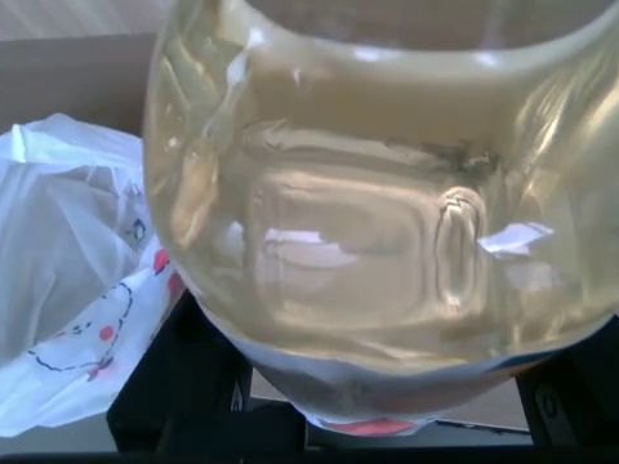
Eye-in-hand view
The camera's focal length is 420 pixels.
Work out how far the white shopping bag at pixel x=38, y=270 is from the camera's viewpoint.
In this image, the depth of the white shopping bag at pixel x=38, y=270 is roughly 500 millimeters.

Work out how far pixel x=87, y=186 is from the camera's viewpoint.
In this image, the depth of pixel x=87, y=186 is roughly 530 millimeters.

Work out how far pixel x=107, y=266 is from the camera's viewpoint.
In this image, the depth of pixel x=107, y=266 is roughly 486 millimeters.

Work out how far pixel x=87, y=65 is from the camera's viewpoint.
In this image, the depth of pixel x=87, y=65 is roughly 635 millimeters.

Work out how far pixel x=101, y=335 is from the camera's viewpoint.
In this image, the depth of pixel x=101, y=335 is roughly 398 millimeters.

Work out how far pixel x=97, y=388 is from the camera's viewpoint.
In this image, the depth of pixel x=97, y=388 is roughly 402 millimeters.

